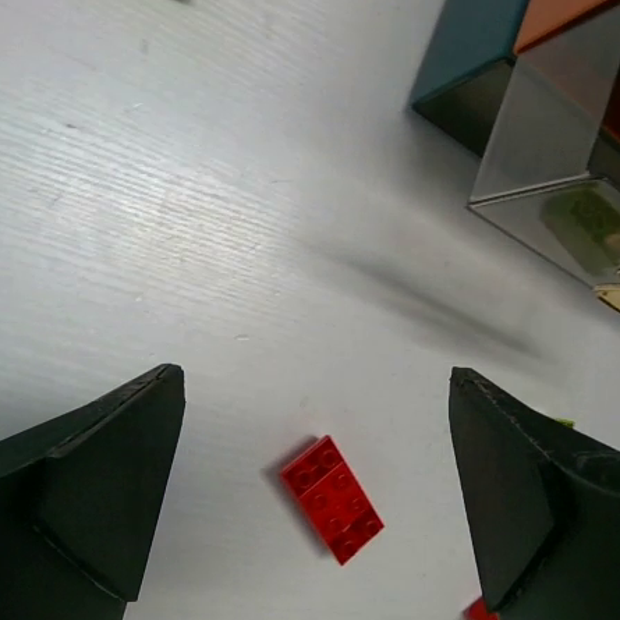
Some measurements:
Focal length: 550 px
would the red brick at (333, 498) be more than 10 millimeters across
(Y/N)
Y
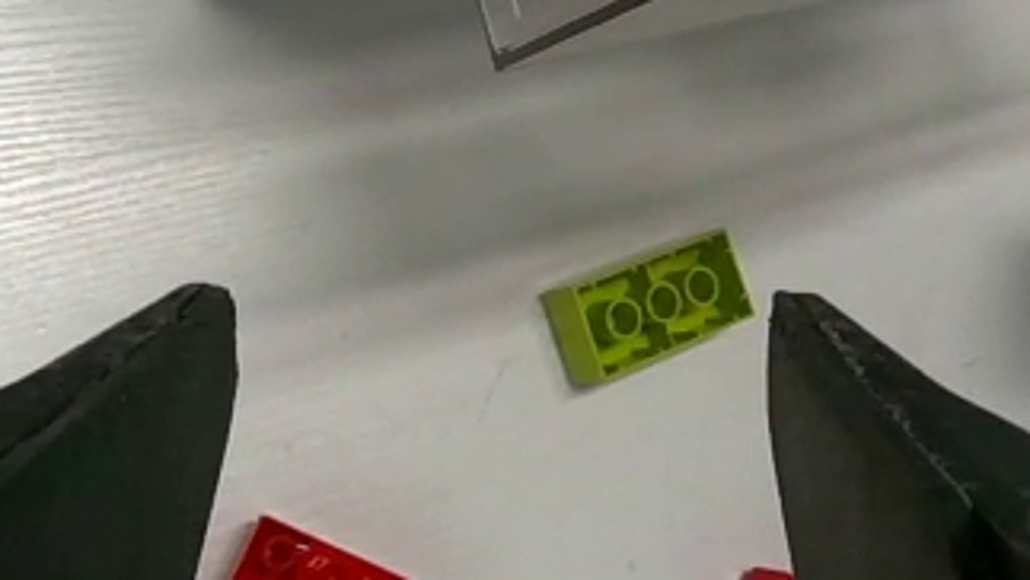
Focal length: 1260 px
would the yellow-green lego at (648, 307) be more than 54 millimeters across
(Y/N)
N
